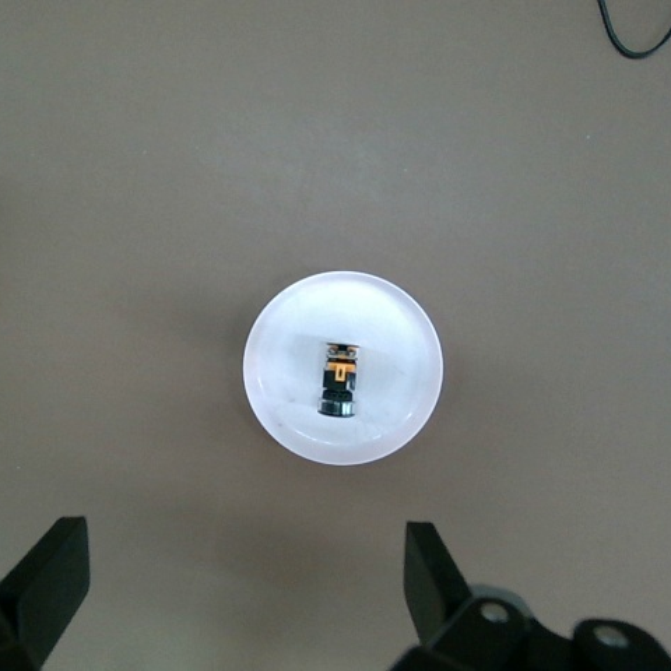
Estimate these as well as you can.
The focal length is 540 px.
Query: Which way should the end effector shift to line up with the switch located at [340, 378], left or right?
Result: right
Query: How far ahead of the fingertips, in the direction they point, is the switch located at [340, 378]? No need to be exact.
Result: 328mm
